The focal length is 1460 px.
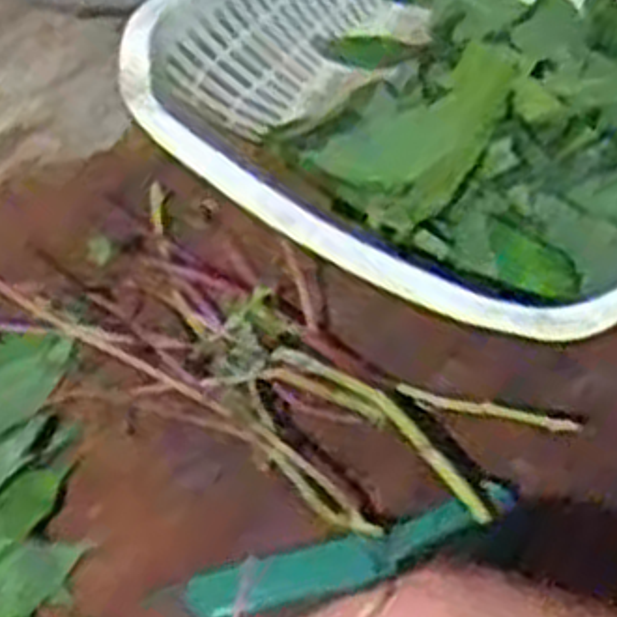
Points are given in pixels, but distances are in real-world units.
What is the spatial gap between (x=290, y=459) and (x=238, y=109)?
0.190 meters

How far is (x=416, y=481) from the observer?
0.630 metres

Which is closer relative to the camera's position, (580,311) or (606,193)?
(580,311)

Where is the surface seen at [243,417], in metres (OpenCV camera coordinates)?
(-0.028, 0.048, 0.644)

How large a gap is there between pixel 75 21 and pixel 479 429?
324 mm

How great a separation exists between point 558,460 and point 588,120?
0.173 m

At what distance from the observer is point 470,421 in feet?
2.147

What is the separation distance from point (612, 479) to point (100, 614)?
22.9 cm

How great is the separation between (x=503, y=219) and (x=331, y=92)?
14.4 centimetres

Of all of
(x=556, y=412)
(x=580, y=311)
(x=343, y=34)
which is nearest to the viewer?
(x=580, y=311)

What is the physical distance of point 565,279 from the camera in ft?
2.117

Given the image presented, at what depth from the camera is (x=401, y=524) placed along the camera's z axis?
0.624 meters

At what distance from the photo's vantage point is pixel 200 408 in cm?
64.7

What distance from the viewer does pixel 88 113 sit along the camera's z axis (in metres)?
0.779

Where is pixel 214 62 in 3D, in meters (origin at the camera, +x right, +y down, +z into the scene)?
(-0.047, -0.122, 0.725)

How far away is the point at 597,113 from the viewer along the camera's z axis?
0.711 meters

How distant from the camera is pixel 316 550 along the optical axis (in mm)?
620

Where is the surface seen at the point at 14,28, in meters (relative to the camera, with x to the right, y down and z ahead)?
(-0.163, -0.155, 0.810)

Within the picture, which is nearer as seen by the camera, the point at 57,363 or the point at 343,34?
the point at 57,363

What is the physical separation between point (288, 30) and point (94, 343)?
20.9 centimetres

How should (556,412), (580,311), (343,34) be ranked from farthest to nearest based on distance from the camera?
(343,34) > (556,412) > (580,311)

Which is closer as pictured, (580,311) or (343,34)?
(580,311)

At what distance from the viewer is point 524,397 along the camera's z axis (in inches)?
26.18
